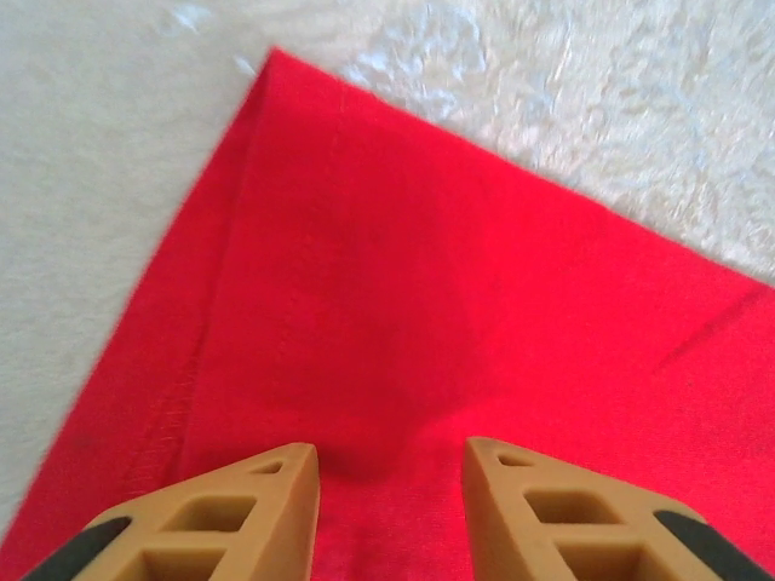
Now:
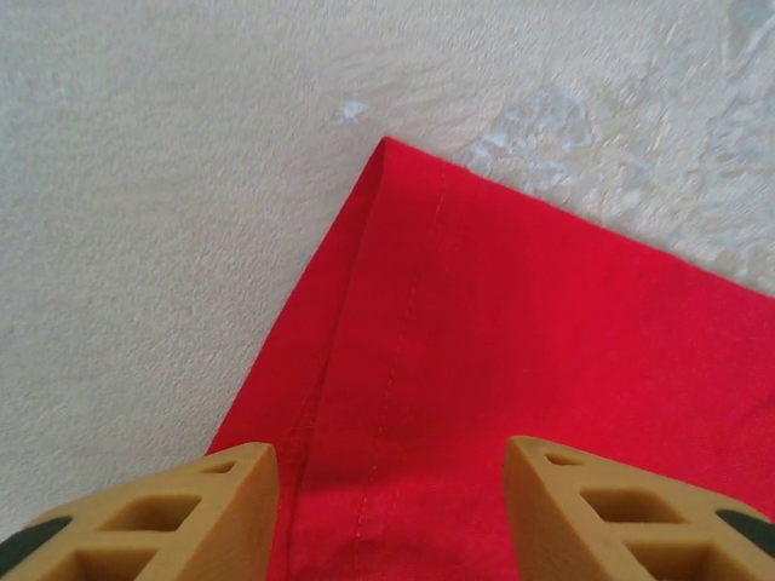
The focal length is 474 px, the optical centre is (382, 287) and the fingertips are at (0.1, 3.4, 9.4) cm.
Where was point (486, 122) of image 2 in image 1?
[362, 40]
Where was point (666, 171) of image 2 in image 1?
[567, 105]
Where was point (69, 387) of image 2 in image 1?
out of view
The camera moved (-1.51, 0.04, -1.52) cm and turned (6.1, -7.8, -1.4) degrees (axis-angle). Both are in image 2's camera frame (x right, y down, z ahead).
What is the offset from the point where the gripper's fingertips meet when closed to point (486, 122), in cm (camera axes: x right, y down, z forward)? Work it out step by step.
In image 1: (362, 40)
Lens distortion: small
Corrected for the turn = (362, 40) rotated by (-6.1, 7.8, 1.4) degrees = (431, 101)
Disparity in x = 431 - 486 = -55 px
Pixels from centre = 431 - 382 = 49 px
Depth = (focal length · move right - pixels from centre · move ahead) / disparity = (474 · (-1.51) - 49 · (-1.52)) / (-55) = (-715.74 - (-74.48)) / (-55) = -641.26 / (-55) = 11.7 cm
Right of the camera = (x - centre x) · depth / focal length = (486 - 382) · 11.7 / 474 = 2.6 cm
Down from the camera = (y - centre y) · depth / focal length = (122 - 287) · 11.7 / 474 = -4.1 cm
From the fingertips = (right, down, depth) - fingertips = (2.6, -4.1, 11.7) - (0.1, 3.4, 9.4) = (2.5, -7.5, 2.3) cm
Between the fingers? no
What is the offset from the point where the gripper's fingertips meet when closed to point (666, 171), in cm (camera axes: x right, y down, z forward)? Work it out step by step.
In image 1: (567, 105)
Lens distortion: small, but the shift is too small to rely on once the turn is undone
Depth by eye ≈ 12.3 cm
Right of the camera ≈ 7.5 cm
Down from the camera ≈ -3.1 cm
From the fingertips = (right, down, depth) - fingertips = (7.5, -3.1, 12.3) - (0.1, 3.4, 9.4) = (7.4, -6.5, 2.9) cm
Between the fingers? no
